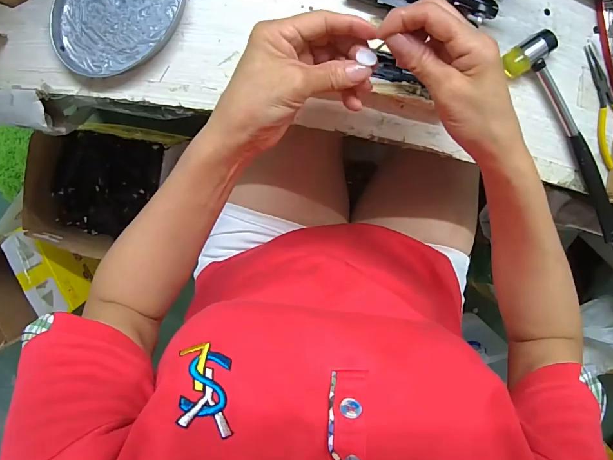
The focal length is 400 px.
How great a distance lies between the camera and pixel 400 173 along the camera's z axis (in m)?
0.505

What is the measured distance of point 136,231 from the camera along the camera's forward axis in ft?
0.918

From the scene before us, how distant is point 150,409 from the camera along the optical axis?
17.7 cm

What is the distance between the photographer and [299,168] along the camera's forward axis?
479mm

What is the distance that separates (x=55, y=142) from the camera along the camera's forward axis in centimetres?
68.4

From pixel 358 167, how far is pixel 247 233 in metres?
0.193

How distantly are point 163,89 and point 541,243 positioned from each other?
335 mm

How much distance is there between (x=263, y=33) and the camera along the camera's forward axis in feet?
0.723

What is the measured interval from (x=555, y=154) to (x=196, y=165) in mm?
329

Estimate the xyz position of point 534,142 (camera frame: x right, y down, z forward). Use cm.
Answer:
(21.9, -8.2, 33.0)

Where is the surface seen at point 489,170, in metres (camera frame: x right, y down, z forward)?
(0.117, -0.037, 0.235)

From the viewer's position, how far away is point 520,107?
323 mm

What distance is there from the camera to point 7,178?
949mm

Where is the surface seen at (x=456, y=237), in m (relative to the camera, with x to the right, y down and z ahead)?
(0.183, 0.010, 0.464)

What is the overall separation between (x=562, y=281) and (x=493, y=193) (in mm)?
99

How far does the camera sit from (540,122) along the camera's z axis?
0.324 m
